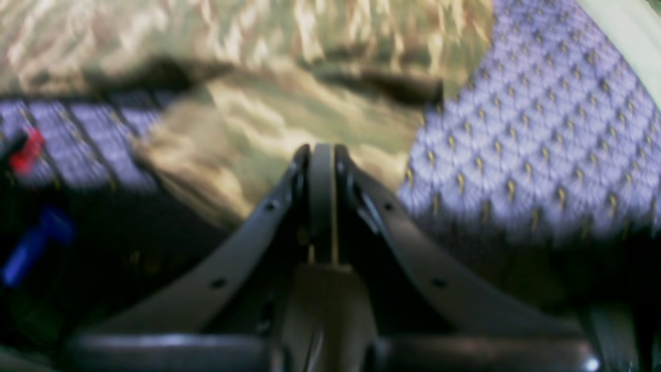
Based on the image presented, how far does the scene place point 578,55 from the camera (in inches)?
13.07

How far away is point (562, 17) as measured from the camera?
1.214ft

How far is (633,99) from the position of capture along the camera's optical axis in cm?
29.7

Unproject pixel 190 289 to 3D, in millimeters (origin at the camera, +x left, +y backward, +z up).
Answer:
(28, -56, -21)

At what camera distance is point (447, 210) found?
0.214m

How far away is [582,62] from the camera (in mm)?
324

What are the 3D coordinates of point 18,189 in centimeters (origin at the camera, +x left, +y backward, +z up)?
(22.2, -19.7, -0.2)

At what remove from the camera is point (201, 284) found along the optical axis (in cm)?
5.8

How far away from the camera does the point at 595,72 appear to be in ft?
1.031

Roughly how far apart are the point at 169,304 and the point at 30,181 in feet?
0.789

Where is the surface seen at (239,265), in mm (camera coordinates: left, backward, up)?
(21, -63, -18)

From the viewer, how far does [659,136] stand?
0.270 m

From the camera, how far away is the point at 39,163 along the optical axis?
8.16 inches
